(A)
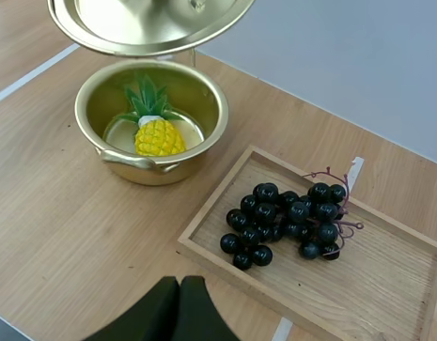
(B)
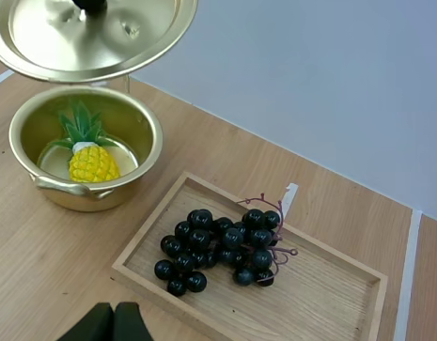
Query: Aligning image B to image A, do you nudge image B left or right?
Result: right
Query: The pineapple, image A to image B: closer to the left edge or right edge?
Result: left edge
